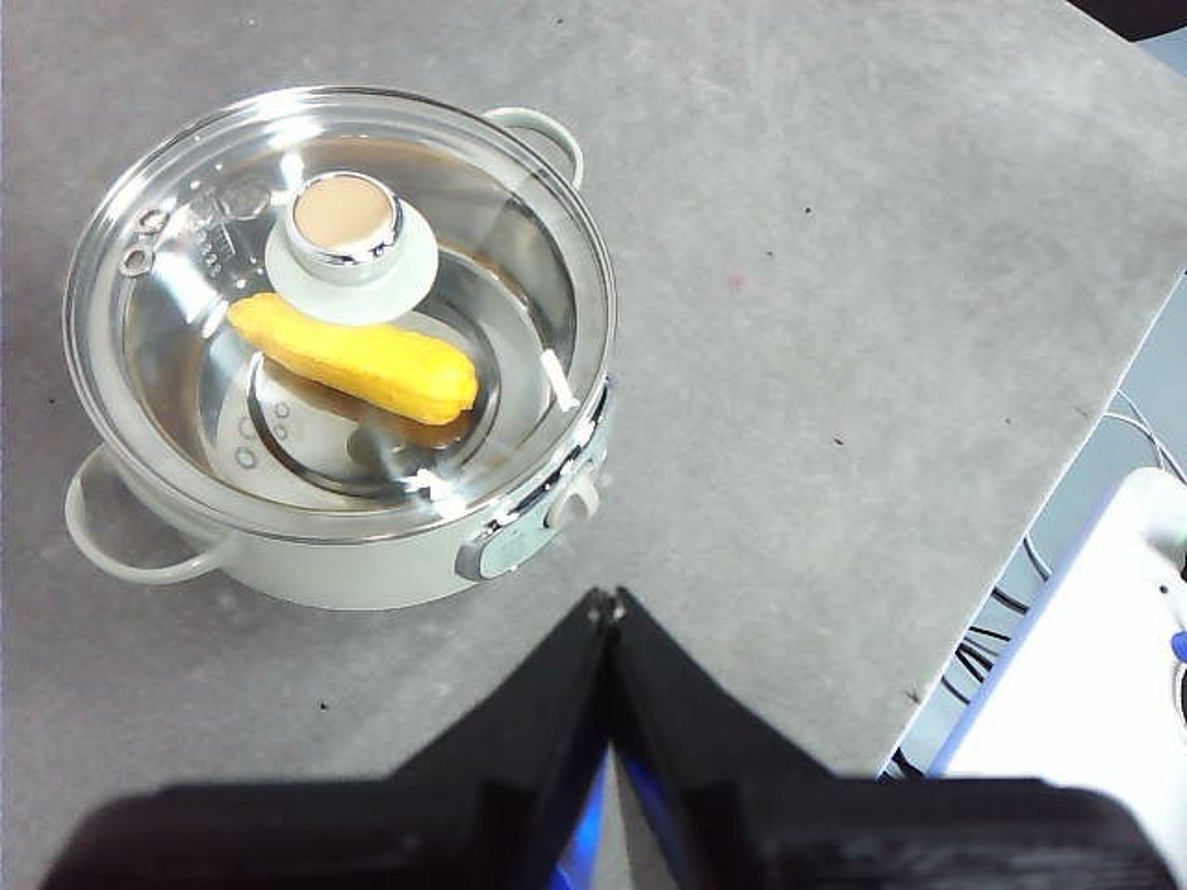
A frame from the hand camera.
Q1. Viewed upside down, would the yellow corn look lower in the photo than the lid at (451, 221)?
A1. no

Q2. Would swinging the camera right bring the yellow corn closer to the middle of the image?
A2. no

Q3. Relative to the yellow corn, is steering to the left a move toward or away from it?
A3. toward

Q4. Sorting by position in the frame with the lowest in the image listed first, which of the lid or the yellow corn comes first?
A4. the yellow corn

